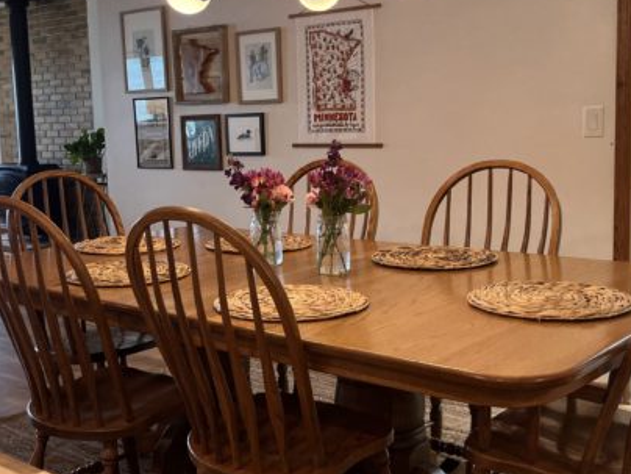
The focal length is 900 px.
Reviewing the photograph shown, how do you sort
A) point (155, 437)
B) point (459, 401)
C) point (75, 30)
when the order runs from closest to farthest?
point (459, 401)
point (155, 437)
point (75, 30)

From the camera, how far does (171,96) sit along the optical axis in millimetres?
4971

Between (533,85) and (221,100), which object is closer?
(533,85)

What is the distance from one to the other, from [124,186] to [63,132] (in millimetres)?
3438

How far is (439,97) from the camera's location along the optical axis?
3931 mm

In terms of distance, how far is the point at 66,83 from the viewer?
830 centimetres

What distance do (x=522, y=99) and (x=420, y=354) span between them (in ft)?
7.12

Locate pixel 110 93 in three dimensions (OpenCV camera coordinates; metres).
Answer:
(-1.23, -0.86, 5.29)

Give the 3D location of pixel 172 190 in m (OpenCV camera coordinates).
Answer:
(-0.81, -0.27, 5.06)

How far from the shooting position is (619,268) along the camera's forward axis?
8.41ft

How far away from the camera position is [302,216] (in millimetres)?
4355

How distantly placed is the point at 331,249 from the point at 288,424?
536 mm

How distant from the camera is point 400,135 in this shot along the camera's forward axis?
13.4 ft

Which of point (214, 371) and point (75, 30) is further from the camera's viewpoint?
point (75, 30)

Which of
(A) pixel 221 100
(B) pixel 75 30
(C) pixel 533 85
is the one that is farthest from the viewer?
(B) pixel 75 30

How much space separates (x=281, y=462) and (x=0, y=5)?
25.6ft

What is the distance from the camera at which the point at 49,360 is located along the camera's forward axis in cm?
232

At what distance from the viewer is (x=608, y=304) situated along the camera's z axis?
6.88 ft

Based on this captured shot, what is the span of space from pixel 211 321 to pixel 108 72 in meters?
3.59

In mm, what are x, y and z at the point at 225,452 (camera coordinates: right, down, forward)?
(-205, 489, 2037)

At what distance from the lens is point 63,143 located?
849 centimetres

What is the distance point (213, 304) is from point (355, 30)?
233 cm

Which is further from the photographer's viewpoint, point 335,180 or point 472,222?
point 472,222
